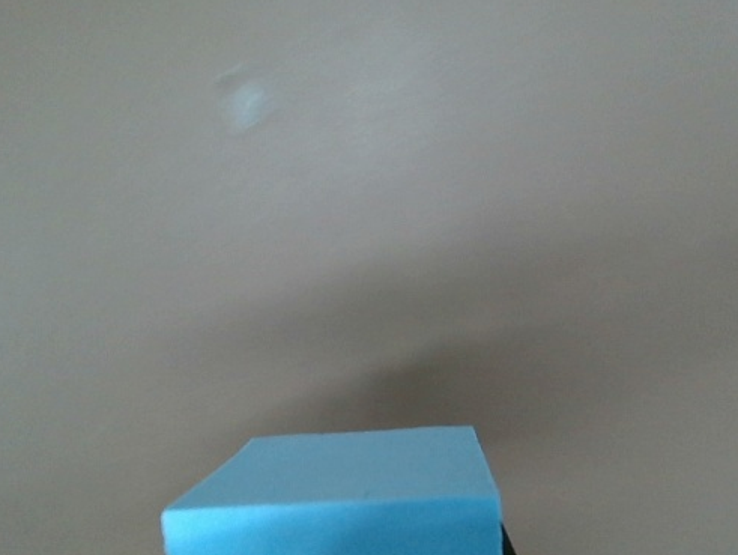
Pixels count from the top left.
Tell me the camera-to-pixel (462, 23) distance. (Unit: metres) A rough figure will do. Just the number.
0.28
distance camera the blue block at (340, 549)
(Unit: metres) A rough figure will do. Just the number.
0.10
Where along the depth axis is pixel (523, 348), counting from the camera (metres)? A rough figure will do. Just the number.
0.30
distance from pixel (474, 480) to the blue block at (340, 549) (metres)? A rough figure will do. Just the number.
0.03
